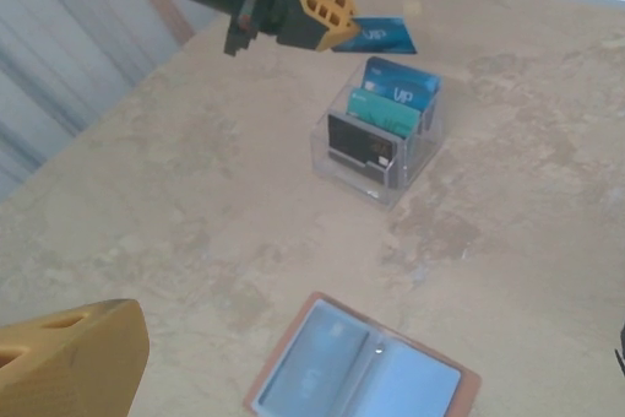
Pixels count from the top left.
How far is it, along the gripper's heading, from the fingertips to the card holder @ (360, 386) in mm?

176

what's the side-to-side gap from the fingers to the card holder
Report lengths in mm. Count right as positive.

-19

My hand camera: how far up or down to the card holder from my aim in mm? Positive means up.

-253

